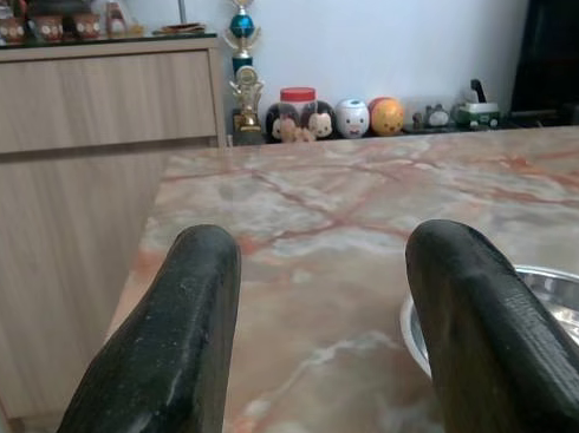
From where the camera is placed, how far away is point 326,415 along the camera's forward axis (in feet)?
0.86

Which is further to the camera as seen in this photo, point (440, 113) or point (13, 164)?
point (440, 113)

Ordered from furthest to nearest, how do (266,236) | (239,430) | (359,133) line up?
(359,133) → (266,236) → (239,430)

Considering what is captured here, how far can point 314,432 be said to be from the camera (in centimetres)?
25.2

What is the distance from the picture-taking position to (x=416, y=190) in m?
0.58

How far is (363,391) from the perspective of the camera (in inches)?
10.97

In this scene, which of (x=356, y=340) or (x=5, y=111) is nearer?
(x=356, y=340)

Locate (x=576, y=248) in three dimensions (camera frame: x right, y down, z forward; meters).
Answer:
(0.256, 0.029, 0.425)

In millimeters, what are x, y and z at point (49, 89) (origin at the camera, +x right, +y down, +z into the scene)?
(-412, -218, 825)

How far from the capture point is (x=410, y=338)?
0.26m

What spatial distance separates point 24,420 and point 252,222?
975mm

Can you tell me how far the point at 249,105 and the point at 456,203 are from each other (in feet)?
3.05

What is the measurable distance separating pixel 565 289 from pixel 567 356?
26.5cm

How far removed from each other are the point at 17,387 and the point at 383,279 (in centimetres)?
104.2

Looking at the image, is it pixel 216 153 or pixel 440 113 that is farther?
pixel 440 113

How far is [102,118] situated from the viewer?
0.85 m

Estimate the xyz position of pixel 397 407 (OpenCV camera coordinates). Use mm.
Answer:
(60, 107, 265)

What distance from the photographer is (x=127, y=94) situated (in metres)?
0.84

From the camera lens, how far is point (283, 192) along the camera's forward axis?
591 millimetres

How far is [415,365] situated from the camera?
29.6 cm

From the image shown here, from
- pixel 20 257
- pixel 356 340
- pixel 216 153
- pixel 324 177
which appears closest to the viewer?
pixel 356 340

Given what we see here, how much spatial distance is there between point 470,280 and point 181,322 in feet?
0.15

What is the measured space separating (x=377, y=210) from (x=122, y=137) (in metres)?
0.55
